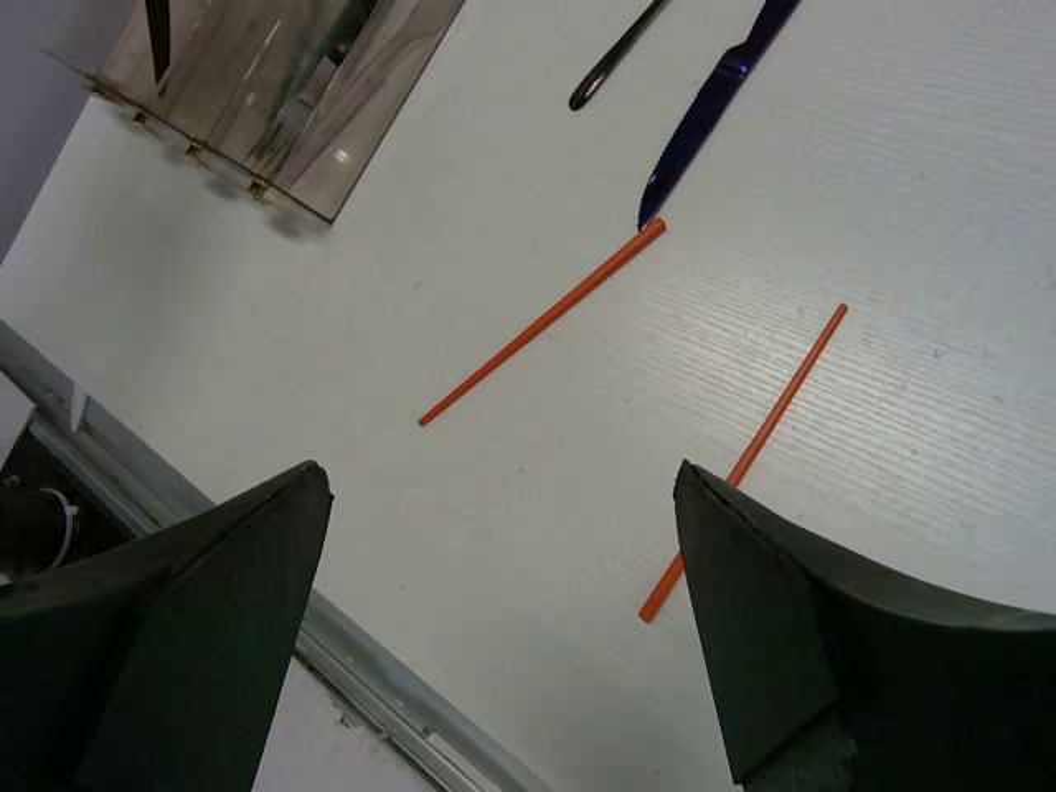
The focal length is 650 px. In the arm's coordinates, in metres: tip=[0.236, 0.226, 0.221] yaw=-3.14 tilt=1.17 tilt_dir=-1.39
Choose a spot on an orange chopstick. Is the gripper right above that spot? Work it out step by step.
Orange chopstick: pixel (665, 586)
Where the gripper would land: (668, 529)
Gap right in the image ≈ -0.002 m
Gap up in the image ≈ -0.029 m
Image right, in the arm's axes = (cos(yaw), sin(yaw)) = (cos(-3.14), sin(-3.14)) = (-1.000, -0.002)
Image up, in the arm's axes = (-sin(yaw), cos(yaw)) = (0.002, -1.000)
Move = gap right × image right + gap up × image up = -0.002 × (-1.000, -0.002) + (-0.029) × (0.002, -1.000) = (0.002, 0.029) m
New position = tip + move = (0.236, 0.226) + (0.002, 0.029) = (0.238, 0.255) m
Length of the move = √(0.002² + 0.029²) = 0.029 m
Lined up (within 0.02 m)? 0.029 ≥ 0.02, so no
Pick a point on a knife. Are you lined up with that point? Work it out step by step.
Knife: pixel (738, 58)
Where the gripper would land: (668, 529)
Gap right in the image ≈ 0.054 m
Gap up in the image ≈ 0.263 m
Image right, in the arm's axes = (cos(yaw), sin(yaw)) = (cos(-3.14), sin(-3.14)) = (-1.000, -0.002)
Image up, in the arm's axes = (-sin(yaw), cos(yaw)) = (0.002, -1.000)
Move = gap right × image right + gap up × image up = 0.054 × (-1.000, -0.002) + 0.263 × (0.002, -1.000) = (-0.053, -0.263) m
New position = tip + move = (0.236, 0.226) + (-0.053, -0.263) = (0.183, -0.037) m
Length of the move = √((-0.053)² + (-0.263)²) = 0.268 m
Lined up (within 0.02 m)? 0.268 ≥ 0.02, so no
